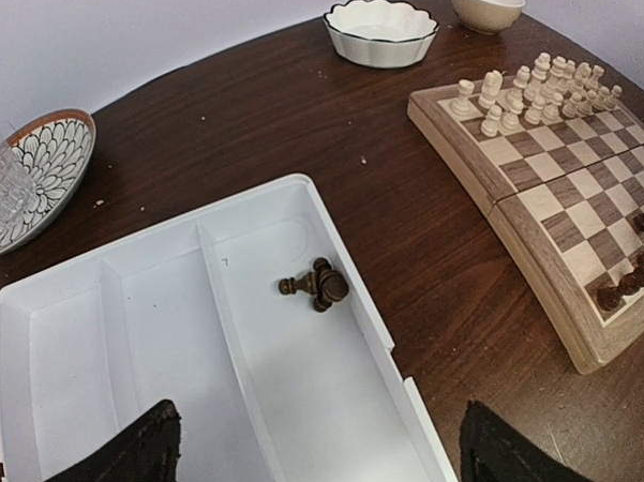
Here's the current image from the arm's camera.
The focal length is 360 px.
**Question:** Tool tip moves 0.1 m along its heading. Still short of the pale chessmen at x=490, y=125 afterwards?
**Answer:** yep

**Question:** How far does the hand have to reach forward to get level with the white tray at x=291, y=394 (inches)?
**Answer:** It's 3.3 in.

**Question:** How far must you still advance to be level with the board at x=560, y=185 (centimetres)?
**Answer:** About 18.6 cm, forward only.

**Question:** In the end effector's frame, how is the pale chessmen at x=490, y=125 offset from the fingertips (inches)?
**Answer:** You'd move 5.8 in to the right, 2.4 in up and 9.2 in forward.

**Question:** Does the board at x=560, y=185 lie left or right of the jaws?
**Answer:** Confirmed: right.

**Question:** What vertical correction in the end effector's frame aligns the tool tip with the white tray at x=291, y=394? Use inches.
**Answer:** The gripper's vertical error to the white tray at x=291, y=394, expressed in its own frame, is 3.3 in down.

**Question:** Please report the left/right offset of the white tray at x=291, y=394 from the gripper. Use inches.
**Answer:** Probably 0.7 in to the left.

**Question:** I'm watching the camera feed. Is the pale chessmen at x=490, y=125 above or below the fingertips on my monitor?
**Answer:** The pale chessmen at x=490, y=125 appears above the fingertips in the camera image.

